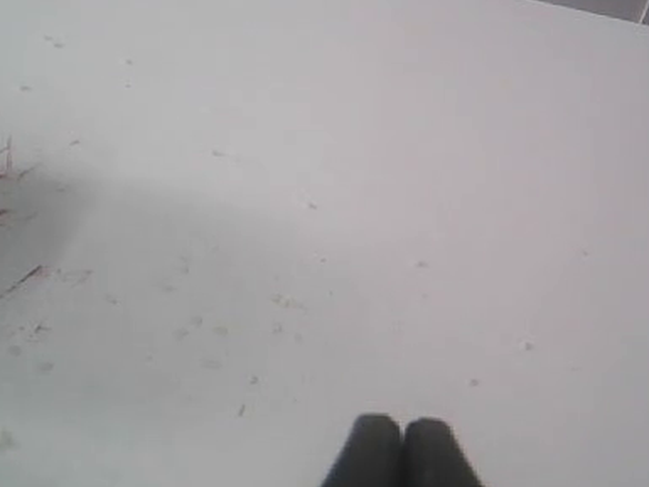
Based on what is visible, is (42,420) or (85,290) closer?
(42,420)

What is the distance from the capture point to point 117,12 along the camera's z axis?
0.534m

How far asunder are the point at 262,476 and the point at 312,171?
18.7cm

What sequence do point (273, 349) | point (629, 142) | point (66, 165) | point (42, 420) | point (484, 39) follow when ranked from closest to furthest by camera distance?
point (42, 420) → point (273, 349) → point (66, 165) → point (629, 142) → point (484, 39)

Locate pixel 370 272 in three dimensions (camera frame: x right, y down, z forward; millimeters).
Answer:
(21, 13, 379)

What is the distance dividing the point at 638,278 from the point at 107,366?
0.254 m

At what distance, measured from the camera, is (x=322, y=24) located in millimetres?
566

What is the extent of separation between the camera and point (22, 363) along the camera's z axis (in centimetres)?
31.4

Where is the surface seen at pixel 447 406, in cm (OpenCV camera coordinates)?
(4.8, 6.4, 32.3)

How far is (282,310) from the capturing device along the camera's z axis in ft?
1.154

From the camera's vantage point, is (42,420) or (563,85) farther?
(563,85)

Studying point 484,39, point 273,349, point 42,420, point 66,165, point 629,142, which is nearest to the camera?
point 42,420

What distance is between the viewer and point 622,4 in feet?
3.482

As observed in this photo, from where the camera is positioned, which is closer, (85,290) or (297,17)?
(85,290)

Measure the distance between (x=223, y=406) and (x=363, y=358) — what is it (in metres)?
0.061

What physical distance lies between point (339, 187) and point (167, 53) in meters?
0.152

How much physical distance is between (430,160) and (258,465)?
0.222 m

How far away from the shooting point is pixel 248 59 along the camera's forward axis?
0.513 m

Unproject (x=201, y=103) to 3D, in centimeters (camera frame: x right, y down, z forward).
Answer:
(-6.7, -7.7, 46.7)

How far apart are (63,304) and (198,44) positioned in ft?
0.764

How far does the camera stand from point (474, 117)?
503 mm

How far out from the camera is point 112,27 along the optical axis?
1.698ft

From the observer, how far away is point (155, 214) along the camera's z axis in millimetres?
388
